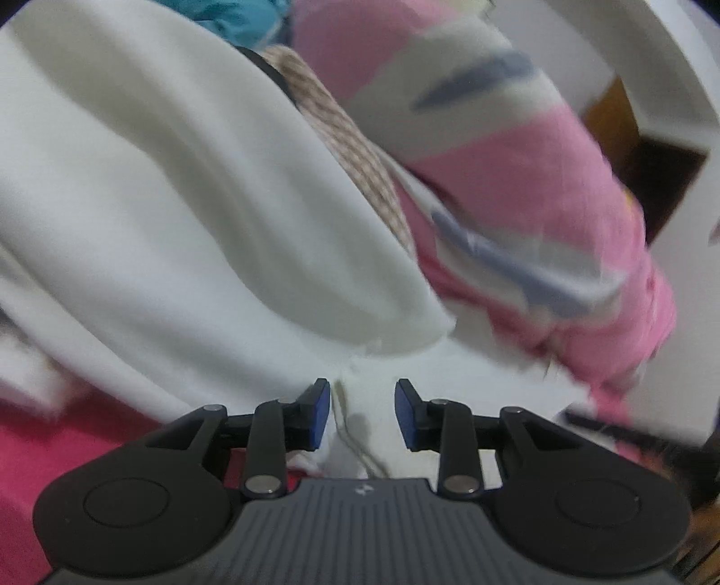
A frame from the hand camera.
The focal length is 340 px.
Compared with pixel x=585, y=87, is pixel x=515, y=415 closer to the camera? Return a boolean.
true
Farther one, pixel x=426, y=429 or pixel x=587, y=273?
pixel x=587, y=273
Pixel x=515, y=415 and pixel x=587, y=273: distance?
roughly 0.317 m
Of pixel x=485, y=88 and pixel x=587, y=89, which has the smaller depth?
pixel x=485, y=88
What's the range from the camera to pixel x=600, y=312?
roughly 0.392 m
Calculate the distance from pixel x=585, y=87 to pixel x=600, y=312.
roughly 2.532 m
